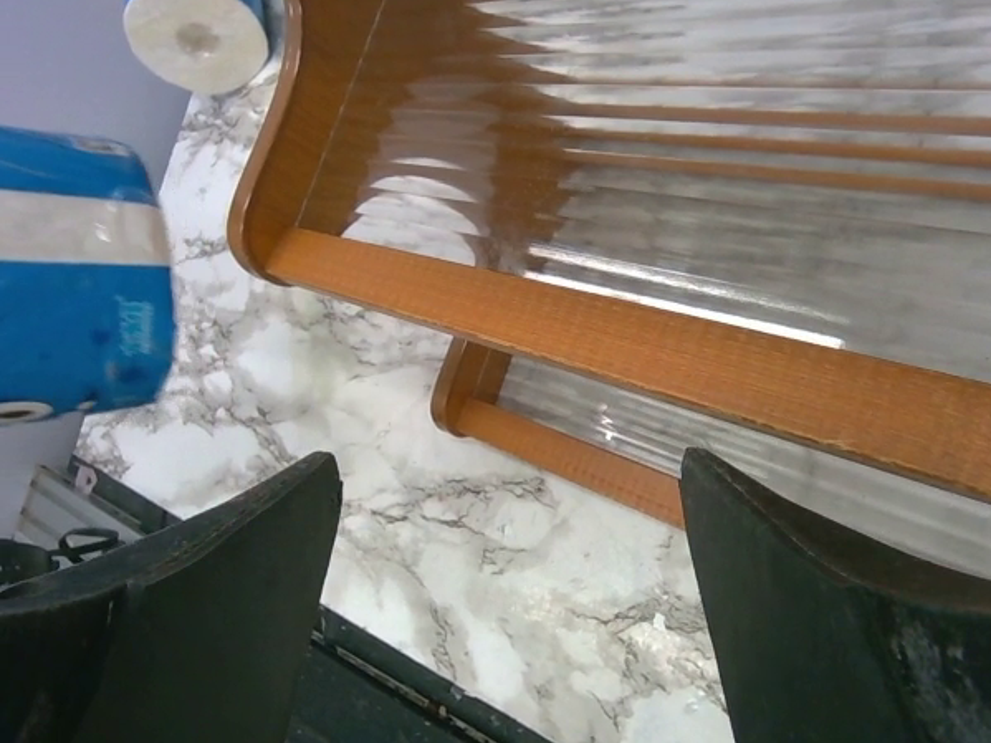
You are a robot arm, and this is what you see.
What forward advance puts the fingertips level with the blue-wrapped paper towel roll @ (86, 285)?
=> It's 8 cm.
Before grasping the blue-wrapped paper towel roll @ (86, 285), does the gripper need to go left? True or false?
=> true
